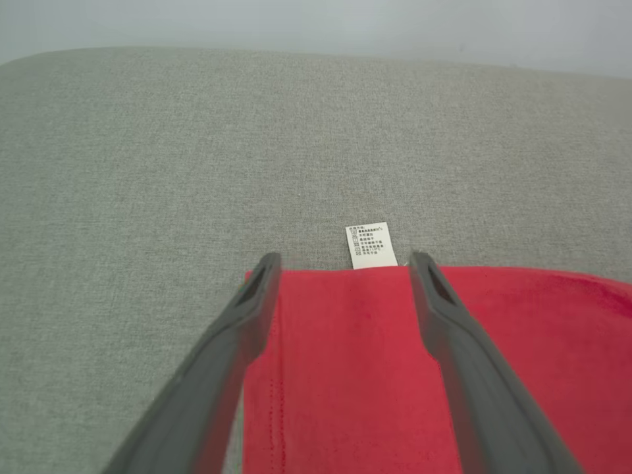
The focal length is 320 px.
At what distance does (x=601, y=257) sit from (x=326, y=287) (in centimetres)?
16.9

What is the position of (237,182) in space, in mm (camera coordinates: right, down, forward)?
(-50, -34, 206)

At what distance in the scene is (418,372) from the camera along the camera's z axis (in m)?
0.15

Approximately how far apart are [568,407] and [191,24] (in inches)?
20.24

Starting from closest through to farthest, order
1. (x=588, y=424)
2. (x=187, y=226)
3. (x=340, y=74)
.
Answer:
(x=588, y=424), (x=187, y=226), (x=340, y=74)

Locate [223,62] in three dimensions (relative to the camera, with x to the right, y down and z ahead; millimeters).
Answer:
(-80, -150, 276)

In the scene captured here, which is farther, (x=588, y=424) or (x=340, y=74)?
(x=340, y=74)

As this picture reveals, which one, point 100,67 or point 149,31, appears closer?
point 100,67

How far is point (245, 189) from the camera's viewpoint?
203 mm

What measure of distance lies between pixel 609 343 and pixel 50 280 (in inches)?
11.74

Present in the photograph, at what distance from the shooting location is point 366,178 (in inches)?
8.11

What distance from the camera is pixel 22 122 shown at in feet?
0.80

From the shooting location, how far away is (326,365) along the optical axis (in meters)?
0.16

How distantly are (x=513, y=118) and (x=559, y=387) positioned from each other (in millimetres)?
195

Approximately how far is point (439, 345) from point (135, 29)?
51.2 cm

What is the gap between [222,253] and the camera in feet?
0.60

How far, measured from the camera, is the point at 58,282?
0.18m

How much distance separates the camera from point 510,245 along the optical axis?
7.21 inches

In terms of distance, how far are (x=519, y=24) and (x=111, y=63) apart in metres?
0.46

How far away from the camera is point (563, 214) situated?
0.634 ft

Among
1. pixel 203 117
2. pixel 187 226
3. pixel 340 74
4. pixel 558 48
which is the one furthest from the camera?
pixel 558 48

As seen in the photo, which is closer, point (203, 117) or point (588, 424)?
point (588, 424)

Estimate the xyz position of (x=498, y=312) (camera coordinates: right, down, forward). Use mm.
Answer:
(94, 39, 160)
